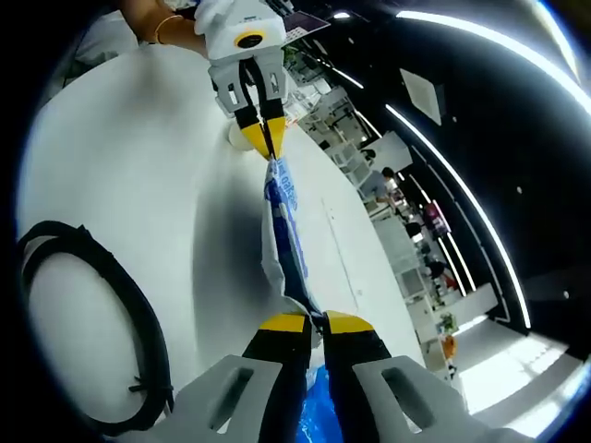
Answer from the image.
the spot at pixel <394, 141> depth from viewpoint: 186.0 in
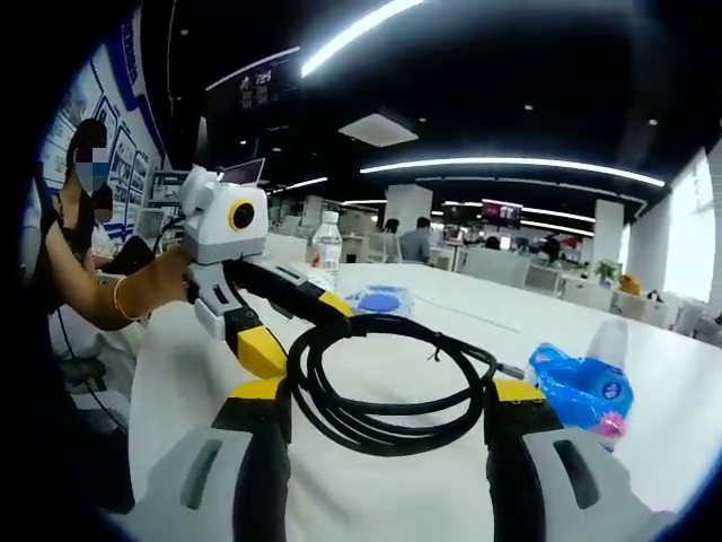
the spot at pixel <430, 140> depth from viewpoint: 152.7 in
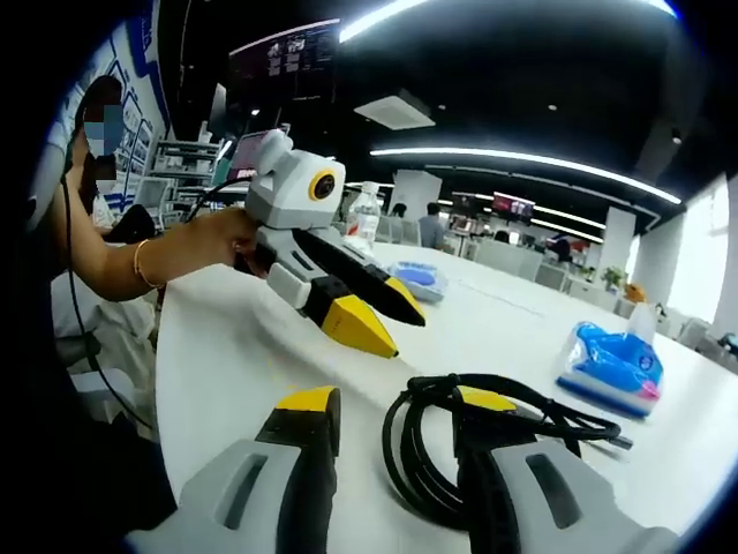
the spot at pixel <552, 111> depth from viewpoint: 84.4 in
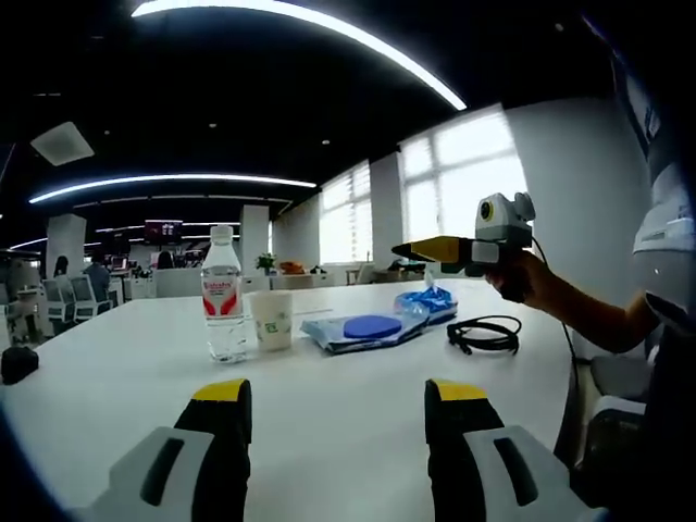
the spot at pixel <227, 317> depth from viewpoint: 10.5 in
